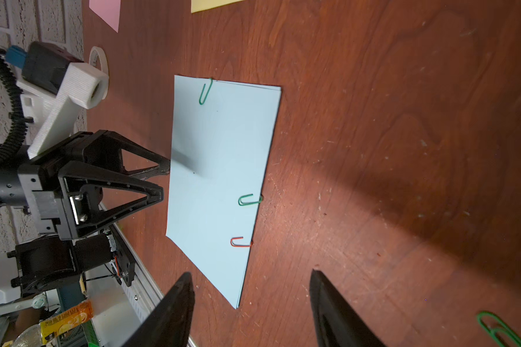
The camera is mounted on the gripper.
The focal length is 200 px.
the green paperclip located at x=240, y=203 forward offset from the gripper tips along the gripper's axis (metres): 0.09
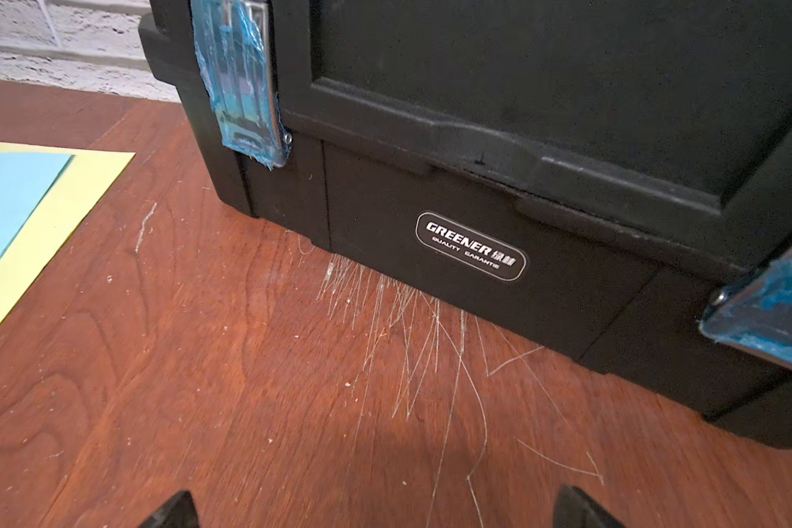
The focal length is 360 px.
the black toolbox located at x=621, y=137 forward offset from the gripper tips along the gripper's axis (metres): 0.08
